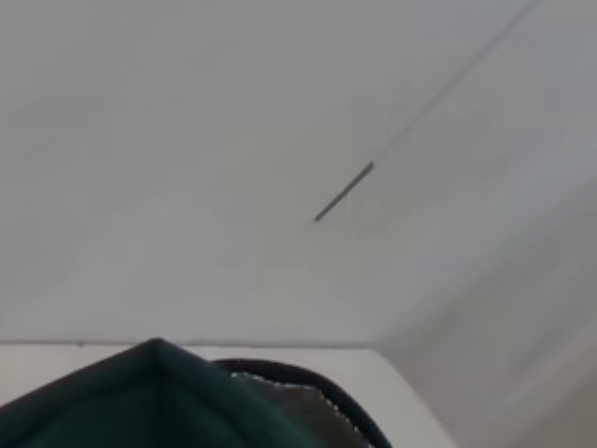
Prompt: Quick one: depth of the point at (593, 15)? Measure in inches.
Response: 25.6 in.

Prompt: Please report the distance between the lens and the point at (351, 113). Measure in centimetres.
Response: 57.3 cm.

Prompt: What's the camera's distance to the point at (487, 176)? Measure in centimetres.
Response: 75.4 cm.

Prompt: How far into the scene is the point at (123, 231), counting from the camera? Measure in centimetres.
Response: 53.1 cm.

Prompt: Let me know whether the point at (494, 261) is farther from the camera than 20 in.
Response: Yes.

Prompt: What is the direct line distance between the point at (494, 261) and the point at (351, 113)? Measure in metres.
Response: 0.360 m.

